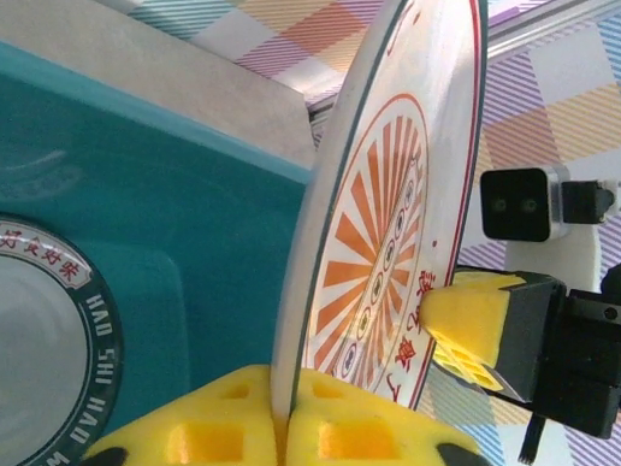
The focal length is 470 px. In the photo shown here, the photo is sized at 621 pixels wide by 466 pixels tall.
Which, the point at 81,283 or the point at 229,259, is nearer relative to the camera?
the point at 81,283

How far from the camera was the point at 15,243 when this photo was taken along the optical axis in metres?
0.304

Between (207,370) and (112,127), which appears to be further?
(207,370)

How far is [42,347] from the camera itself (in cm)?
31.3

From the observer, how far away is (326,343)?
0.414 feet

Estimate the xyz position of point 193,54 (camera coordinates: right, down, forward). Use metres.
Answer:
(-0.146, -0.222, 0.571)

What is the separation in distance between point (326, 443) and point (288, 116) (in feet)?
2.325

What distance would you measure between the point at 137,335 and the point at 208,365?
72mm

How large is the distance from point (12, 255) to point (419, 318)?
0.265 m

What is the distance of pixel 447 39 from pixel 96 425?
12.79 inches

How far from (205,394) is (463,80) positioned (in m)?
0.150

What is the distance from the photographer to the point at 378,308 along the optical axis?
16.9cm

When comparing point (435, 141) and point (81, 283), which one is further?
point (81, 283)

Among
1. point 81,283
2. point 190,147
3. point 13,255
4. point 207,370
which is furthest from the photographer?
point 207,370

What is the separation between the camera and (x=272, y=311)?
1.345ft

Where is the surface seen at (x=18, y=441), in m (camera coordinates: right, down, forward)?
(-0.184, 0.132, 0.287)

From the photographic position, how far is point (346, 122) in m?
0.075

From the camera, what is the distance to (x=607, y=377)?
0.227m

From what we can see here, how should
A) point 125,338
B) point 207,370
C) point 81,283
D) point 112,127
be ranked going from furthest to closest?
point 207,370
point 125,338
point 81,283
point 112,127

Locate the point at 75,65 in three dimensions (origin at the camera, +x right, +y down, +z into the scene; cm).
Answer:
(-21.7, -15.4, 41.4)

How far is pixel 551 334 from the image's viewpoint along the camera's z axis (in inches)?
9.61

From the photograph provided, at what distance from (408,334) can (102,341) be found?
241 millimetres

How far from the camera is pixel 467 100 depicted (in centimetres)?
18.8
